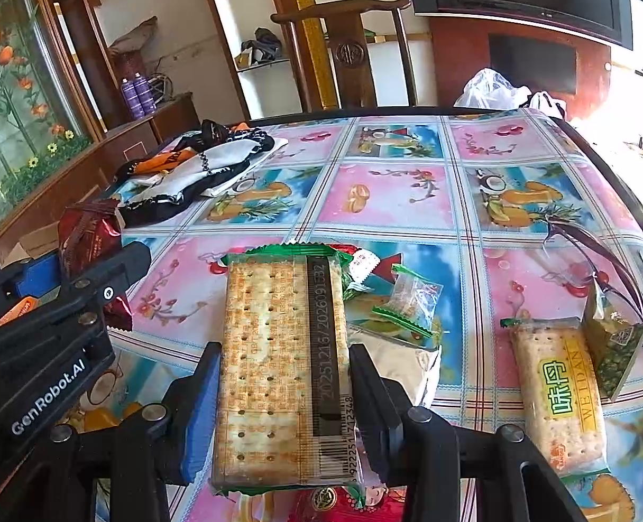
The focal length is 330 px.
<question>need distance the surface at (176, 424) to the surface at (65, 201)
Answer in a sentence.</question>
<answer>The distance of the surface at (176, 424) from the surface at (65, 201) is about 133.0 centimeters.</answer>
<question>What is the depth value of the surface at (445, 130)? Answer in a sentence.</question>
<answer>The range from the camera to the surface at (445, 130) is 43.2 centimeters.</answer>
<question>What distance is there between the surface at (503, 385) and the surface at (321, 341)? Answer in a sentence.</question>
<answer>A string stretched from the surface at (503, 385) to the surface at (321, 341) would measure 12.6 centimeters.</answer>
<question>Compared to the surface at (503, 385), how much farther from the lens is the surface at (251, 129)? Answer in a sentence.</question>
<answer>Behind the surface at (503, 385), at a greater camera distance, sits the surface at (251, 129), by 28.5 centimeters.</answer>
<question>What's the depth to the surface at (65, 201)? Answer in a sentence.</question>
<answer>The camera sees the surface at (65, 201) at a depth of 95.7 centimeters.</answer>
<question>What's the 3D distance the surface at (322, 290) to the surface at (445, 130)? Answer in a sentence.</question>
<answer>Measured in 3D, the distance from the surface at (322, 290) to the surface at (445, 130) is 41.3 centimeters.</answer>
